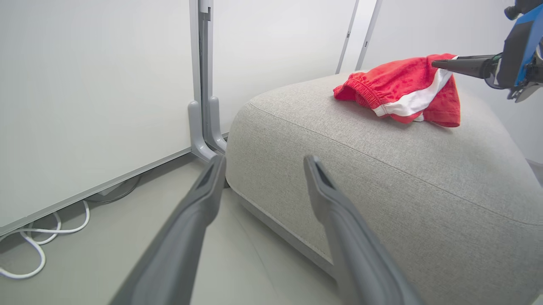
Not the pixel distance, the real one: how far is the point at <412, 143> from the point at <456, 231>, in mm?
Somewhere around 128 millimetres.
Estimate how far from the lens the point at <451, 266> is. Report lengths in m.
0.246 metres from the camera.
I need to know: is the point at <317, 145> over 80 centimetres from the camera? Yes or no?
no
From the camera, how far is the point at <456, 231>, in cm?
That's 24.1 centimetres.
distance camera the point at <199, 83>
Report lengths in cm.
The point at <199, 83> sits about 64.0 centimetres away.
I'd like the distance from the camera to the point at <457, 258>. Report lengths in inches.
Estimated at 9.5 inches.
